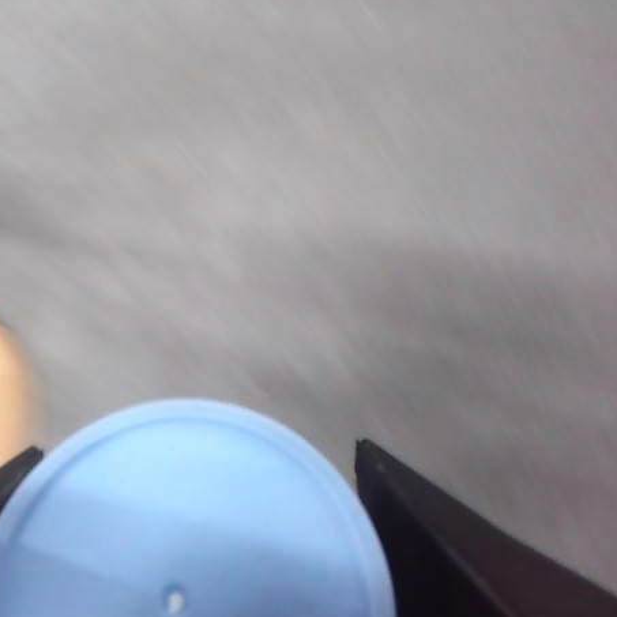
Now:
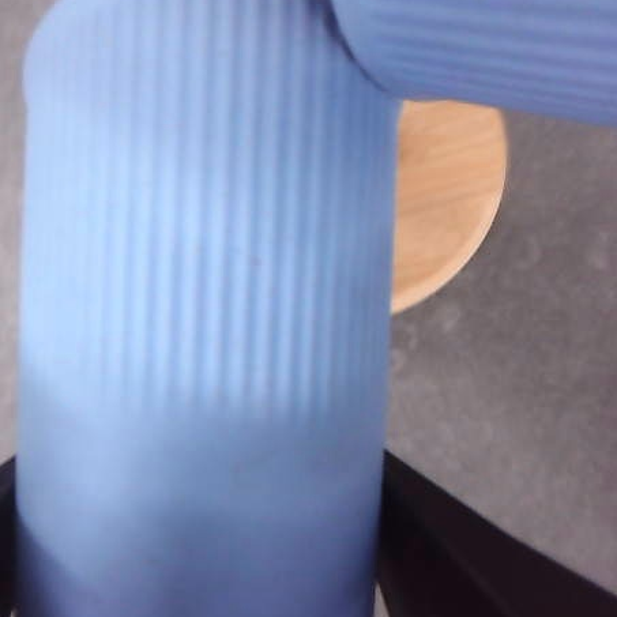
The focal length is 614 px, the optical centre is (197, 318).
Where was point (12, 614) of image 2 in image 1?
on the gripper
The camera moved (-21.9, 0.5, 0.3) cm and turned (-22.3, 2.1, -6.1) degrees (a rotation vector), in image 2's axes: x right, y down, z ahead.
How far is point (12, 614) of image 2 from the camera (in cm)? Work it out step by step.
Same point in image 1: it moves with the camera, so can't triangulate
Depth by eye ≈ 9.9 cm
